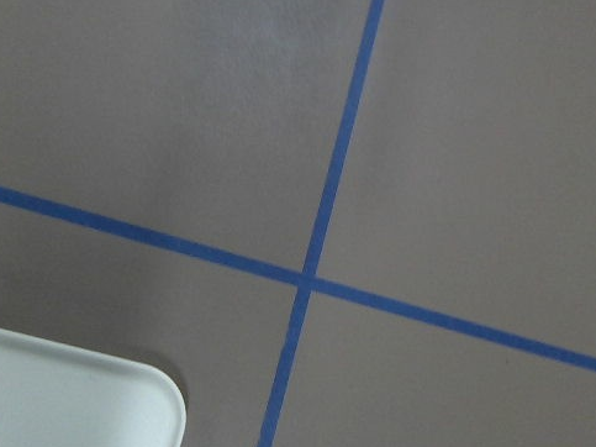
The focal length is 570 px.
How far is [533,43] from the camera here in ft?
1.50

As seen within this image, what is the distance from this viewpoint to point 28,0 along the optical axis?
0.39 m

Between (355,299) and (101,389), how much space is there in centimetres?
18.0

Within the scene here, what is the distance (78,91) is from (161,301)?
0.500 ft

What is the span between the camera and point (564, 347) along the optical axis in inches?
16.94

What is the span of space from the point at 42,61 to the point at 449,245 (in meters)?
0.31

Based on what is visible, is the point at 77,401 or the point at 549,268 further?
the point at 549,268

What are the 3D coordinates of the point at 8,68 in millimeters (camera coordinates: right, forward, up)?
(-192, 379, 103)

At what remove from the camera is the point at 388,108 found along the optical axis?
42.7 cm

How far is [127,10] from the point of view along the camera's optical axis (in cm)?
39.9

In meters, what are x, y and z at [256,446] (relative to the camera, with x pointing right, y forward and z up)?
(-0.028, 0.379, -0.149)

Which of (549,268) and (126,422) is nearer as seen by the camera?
(126,422)

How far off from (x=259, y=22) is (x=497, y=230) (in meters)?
0.23

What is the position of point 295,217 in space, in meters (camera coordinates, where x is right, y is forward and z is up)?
(-0.002, 0.403, 0.004)

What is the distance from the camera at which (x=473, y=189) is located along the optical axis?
1.417 ft

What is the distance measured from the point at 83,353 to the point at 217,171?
148 mm

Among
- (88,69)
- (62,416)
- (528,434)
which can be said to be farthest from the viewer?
(528,434)

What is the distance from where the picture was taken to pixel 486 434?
16.17 inches

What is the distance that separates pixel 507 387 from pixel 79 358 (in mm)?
301

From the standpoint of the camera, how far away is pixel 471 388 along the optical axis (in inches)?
16.25

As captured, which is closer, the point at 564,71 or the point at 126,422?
the point at 126,422

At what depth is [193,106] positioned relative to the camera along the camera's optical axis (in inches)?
15.72

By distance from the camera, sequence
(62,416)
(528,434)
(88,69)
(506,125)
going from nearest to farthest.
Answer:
(62,416) → (88,69) → (528,434) → (506,125)
